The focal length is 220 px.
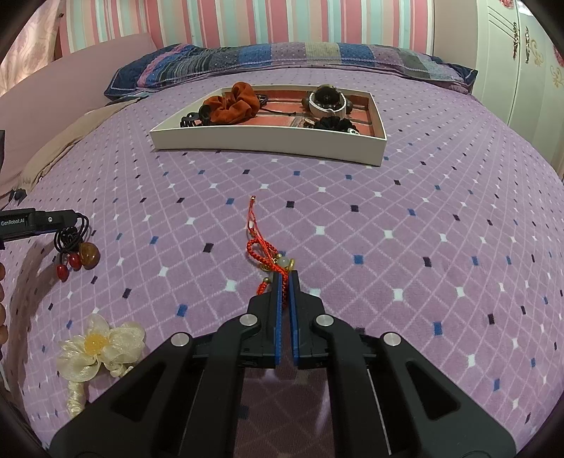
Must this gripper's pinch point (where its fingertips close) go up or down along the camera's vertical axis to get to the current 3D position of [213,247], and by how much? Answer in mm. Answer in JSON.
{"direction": "up", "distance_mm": 20}

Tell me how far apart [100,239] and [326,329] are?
0.759 ft

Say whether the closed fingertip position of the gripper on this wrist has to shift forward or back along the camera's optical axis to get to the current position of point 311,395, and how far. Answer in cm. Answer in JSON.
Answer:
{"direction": "back", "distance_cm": 4.5}

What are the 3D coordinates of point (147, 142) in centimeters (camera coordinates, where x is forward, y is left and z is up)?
(33.4, 25.2, 15.3)

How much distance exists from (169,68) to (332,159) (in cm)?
128.0

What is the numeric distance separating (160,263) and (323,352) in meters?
0.136

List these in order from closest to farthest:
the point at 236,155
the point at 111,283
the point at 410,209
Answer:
the point at 111,283 → the point at 410,209 → the point at 236,155

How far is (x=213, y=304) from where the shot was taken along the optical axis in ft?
0.404

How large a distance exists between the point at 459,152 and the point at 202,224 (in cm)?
37.8

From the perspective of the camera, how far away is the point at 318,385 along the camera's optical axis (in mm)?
88

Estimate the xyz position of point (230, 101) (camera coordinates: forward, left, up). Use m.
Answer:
(0.330, 0.090, 0.215)

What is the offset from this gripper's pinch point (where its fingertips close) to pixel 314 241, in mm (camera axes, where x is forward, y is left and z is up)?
(23, -22, 24)

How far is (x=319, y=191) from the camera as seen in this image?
0.194 m

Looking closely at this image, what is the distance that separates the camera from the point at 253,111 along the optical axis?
32.9 centimetres

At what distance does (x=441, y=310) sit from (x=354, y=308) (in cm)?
6.2

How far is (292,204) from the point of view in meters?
0.182

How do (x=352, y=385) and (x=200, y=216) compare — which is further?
(x=200, y=216)

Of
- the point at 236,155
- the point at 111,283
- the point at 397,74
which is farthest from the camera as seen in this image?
the point at 397,74

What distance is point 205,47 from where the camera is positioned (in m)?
1.234

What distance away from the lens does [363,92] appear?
1.155ft

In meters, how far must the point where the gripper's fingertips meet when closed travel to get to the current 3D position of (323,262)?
0.031

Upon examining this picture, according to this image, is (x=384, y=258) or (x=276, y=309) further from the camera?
(x=384, y=258)

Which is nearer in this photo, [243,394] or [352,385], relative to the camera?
[352,385]

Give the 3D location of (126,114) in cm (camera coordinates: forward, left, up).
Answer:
(60.1, 59.6, 42.2)

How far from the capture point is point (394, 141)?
0.881 feet

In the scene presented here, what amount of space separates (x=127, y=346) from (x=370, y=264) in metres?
0.163

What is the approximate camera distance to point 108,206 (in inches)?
8.10
